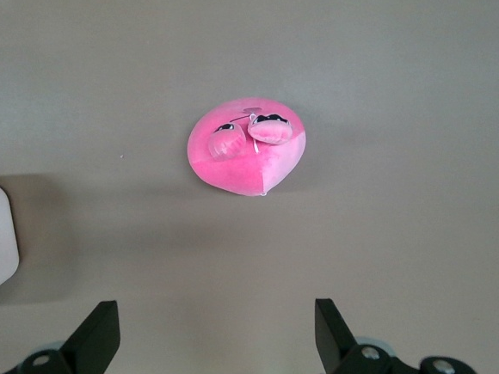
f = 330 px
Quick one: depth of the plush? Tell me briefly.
I'd estimate 44.6 cm.

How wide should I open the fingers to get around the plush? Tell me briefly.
It's about 17.2 cm across.

